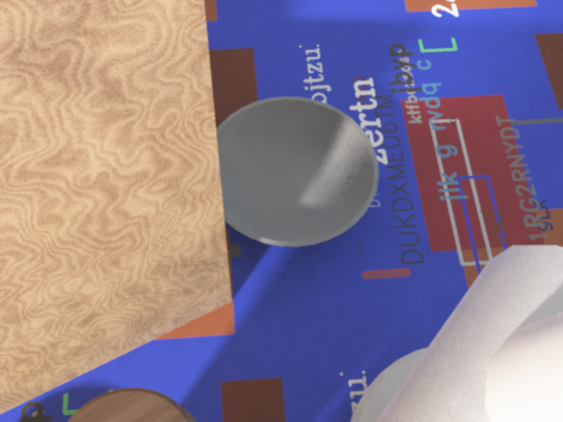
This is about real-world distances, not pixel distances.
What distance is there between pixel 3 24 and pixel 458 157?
381 mm

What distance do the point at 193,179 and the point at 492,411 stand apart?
0.157 m

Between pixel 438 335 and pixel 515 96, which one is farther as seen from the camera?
pixel 515 96

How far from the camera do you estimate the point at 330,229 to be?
19.03 inches

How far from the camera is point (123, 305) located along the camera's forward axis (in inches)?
15.73

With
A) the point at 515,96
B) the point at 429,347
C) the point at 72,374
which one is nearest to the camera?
the point at 429,347

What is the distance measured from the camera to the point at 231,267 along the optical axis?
1.592 ft

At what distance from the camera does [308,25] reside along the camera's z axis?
58.8 cm

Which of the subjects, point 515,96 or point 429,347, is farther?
point 515,96

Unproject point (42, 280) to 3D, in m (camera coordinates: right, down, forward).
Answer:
(-0.108, 0.032, 0.336)

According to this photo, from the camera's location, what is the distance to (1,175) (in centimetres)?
26.3

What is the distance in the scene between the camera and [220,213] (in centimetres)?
36.9

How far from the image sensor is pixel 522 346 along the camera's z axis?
26.5 centimetres

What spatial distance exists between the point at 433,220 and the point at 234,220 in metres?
0.137

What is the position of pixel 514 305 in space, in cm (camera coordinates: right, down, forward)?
(9.3, 3.8, 29.7)

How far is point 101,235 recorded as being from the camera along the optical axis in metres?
0.330

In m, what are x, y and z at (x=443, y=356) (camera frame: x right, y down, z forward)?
(0.066, 0.059, 0.301)

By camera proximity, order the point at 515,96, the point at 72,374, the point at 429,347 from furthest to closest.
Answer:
the point at 515,96
the point at 72,374
the point at 429,347

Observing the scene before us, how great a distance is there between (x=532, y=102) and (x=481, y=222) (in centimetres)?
11.5

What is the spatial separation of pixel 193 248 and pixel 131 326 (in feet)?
0.247

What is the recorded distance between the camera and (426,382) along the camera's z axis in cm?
29.6

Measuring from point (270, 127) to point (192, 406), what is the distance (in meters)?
0.199

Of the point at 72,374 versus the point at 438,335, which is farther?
the point at 72,374
